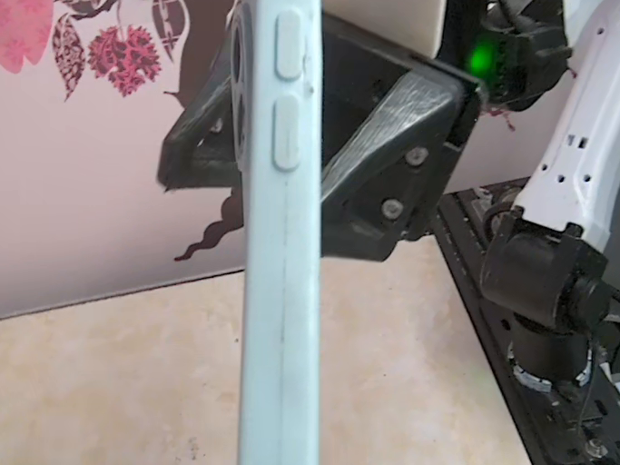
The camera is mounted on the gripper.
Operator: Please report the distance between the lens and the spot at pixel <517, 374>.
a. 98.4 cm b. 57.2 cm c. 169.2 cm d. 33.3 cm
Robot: b
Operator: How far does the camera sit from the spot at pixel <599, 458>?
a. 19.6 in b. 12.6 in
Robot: a
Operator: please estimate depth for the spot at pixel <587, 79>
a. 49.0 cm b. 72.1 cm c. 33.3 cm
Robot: a
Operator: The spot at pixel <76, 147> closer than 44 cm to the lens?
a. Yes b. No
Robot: b
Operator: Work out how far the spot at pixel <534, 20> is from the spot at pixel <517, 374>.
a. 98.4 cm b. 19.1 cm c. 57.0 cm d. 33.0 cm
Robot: d
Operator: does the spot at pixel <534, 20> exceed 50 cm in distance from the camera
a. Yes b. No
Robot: b
